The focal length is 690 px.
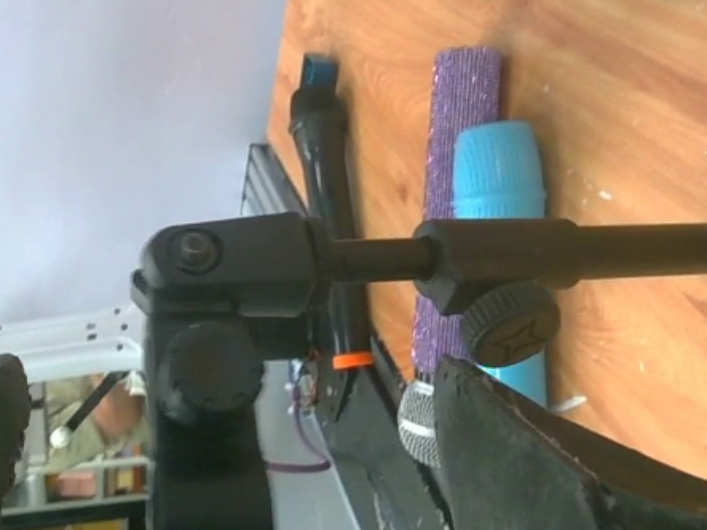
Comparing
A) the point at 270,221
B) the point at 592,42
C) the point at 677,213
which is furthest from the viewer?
the point at 592,42

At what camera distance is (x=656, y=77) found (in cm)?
30.9

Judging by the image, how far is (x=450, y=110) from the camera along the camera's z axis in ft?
1.292

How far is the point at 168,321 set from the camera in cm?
13.4

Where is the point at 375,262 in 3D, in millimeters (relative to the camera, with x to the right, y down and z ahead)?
(5, 0, 162)

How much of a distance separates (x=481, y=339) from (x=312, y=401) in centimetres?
53.5

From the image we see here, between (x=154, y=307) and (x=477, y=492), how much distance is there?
7.1cm

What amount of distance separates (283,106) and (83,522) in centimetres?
440.9

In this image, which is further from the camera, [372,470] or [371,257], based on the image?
[372,470]

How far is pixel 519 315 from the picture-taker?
0.517 ft

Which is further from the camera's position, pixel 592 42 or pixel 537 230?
pixel 592 42

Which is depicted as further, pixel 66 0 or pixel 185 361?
pixel 66 0

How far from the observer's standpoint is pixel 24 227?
83.7 cm

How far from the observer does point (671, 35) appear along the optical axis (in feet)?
0.992

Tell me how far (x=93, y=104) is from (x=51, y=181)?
0.377ft

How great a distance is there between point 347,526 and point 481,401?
0.546 metres

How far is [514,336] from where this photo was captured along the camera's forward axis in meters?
0.160

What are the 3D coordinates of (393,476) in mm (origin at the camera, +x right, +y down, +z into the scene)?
(29, 163, 533)

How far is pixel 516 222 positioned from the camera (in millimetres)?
174

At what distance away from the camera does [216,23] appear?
30.58 inches

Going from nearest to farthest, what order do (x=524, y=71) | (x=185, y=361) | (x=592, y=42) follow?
1. (x=185, y=361)
2. (x=592, y=42)
3. (x=524, y=71)

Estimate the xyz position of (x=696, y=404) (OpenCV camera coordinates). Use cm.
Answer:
(13.5, 5.6, 29.3)
